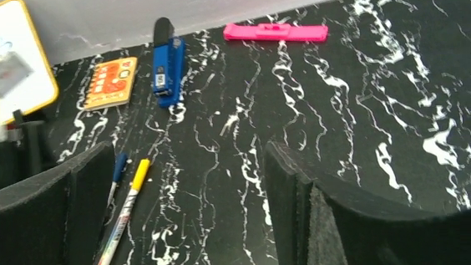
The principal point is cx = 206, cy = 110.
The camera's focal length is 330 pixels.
Q: What is the camera-relative position of the pink bar, in cm, with the axes x right, y down, z forward?
A: (8.6, -12.2, 50.8)
